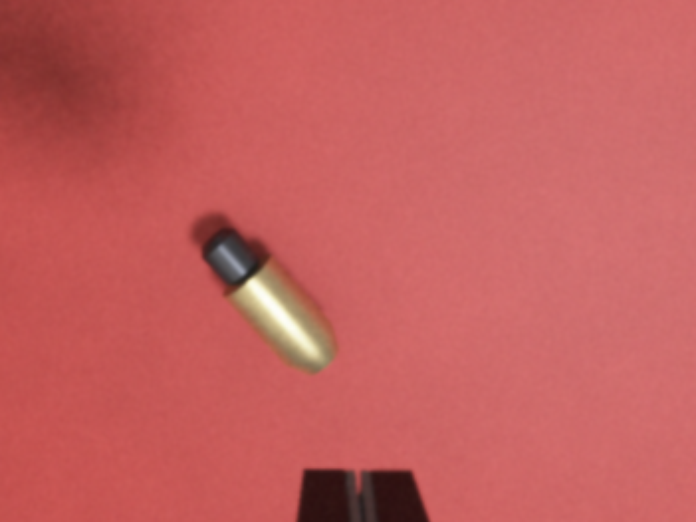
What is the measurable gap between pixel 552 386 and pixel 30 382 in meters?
0.15

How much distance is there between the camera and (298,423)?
1.071ft

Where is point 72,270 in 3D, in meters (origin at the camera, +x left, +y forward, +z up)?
(0.079, 0.310, -0.003)

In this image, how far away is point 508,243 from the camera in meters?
0.31

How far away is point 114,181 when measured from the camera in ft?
0.99

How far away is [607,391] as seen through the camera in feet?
1.08

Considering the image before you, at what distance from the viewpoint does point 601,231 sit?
1.028 ft

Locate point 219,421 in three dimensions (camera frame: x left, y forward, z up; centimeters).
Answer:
(3.9, 32.5, -4.8)

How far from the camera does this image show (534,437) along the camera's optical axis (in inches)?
13.03

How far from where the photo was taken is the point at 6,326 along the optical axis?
1.028 ft

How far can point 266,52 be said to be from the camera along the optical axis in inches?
11.60
